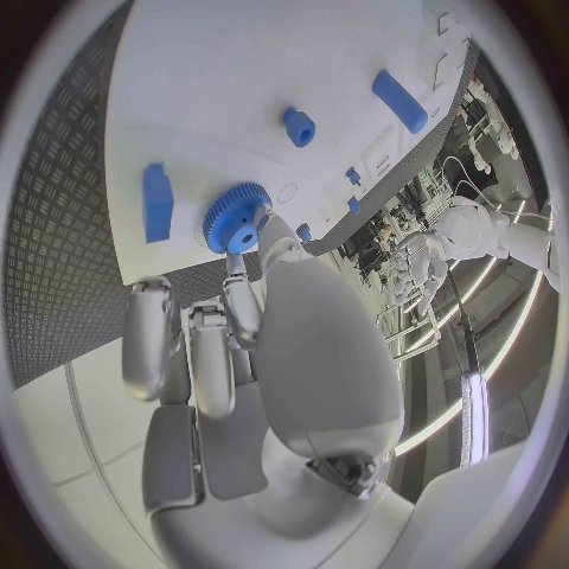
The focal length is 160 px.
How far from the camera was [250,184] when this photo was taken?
0.109 meters

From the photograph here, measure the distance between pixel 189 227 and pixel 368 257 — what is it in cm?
212.0

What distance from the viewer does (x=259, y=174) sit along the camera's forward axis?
10.8cm

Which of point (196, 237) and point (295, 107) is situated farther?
point (196, 237)

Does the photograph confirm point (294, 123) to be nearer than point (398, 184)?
Yes

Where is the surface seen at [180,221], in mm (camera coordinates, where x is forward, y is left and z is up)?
(97, 69, 36)

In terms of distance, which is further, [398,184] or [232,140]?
[398,184]

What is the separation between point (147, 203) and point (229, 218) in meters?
0.065

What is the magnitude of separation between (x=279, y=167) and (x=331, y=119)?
49mm

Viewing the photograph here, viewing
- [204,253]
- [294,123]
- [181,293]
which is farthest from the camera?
[181,293]

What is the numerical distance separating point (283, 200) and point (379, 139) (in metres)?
0.134

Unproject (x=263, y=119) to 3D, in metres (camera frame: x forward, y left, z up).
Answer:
(0.065, 0.008, 0.068)

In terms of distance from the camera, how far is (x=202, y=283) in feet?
0.710

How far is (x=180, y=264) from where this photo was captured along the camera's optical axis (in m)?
0.141

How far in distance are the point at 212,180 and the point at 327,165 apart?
0.117 metres

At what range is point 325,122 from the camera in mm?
86

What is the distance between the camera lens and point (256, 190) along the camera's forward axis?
111mm

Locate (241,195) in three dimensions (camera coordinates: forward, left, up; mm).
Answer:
(103, 26, 50)

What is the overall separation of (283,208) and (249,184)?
0.222ft

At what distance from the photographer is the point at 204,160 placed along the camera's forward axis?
0.072 m

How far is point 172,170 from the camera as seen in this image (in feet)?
0.212

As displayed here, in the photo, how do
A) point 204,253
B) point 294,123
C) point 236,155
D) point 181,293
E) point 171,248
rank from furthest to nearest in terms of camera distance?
point 181,293 > point 204,253 > point 171,248 > point 236,155 > point 294,123

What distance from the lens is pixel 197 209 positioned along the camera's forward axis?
99 mm
